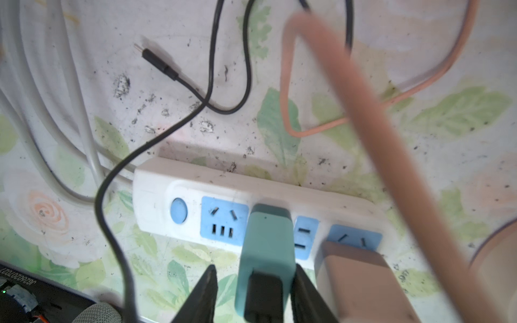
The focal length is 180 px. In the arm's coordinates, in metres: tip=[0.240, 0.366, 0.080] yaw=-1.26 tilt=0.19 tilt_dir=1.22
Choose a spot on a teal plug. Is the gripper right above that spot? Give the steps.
Teal plug: at (266, 237)
Going straight down, the gripper lands at: (251, 274)
Error right in the picture ~ 0.007 m
Error up in the picture ~ 0.016 m
Picture right, in the arm's axes = (cos(yaw), sin(yaw)) = (cos(-1.26), sin(-1.26)) = (0.306, -0.952)
Picture up, in the arm's axes = (-sin(yaw), cos(yaw)) = (0.952, 0.306)
Move = error right * picture right + error up * picture up = 0.007 * (0.306, -0.952) + 0.016 * (0.952, 0.306) = (0.017, -0.002) m
New position = tip + move = (0.240, 0.366) + (0.017, -0.002) = (0.257, 0.364) m
Distance to move = sqrt(0.017**2 + (-0.002)**2) = 0.017 m
Lined up (within 0.02 m)? 0.017 < 0.02, so yes
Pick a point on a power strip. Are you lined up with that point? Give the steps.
Power strip: at (156, 190)
Going straight down, the gripper lands at: (251, 274)
Error right in the picture ~ -0.073 m
Error up in the picture ~ 0.024 m
Picture right, in the arm's axes = (cos(yaw), sin(yaw)) = (cos(-1.26), sin(-1.26)) = (0.306, -0.952)
Picture up, in the arm's axes = (-sin(yaw), cos(yaw)) = (0.952, 0.306)
Move = error right * picture right + error up * picture up = -0.073 * (0.306, -0.952) + 0.024 * (0.952, 0.306) = (0.001, 0.077) m
New position = tip + move = (0.240, 0.366) + (0.001, 0.077) = (0.241, 0.443) m
Distance to move = sqrt(0.001**2 + 0.077**2) = 0.077 m
Lined up (within 0.02 m)? 0.077 >= 0.02, so no
